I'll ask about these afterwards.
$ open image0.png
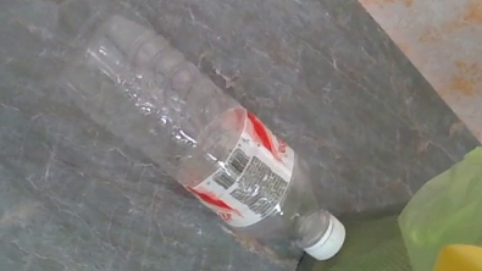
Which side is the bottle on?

left

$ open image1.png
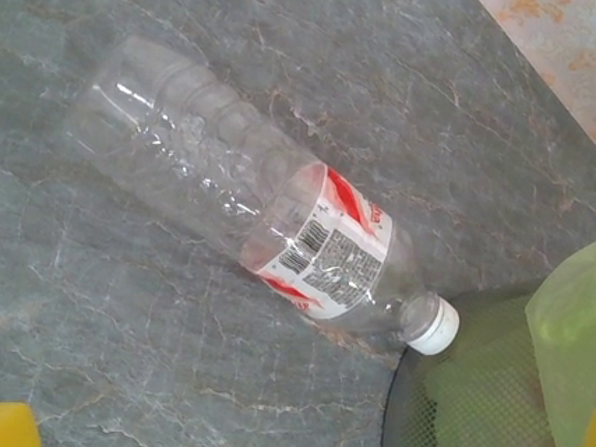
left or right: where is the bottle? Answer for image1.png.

left

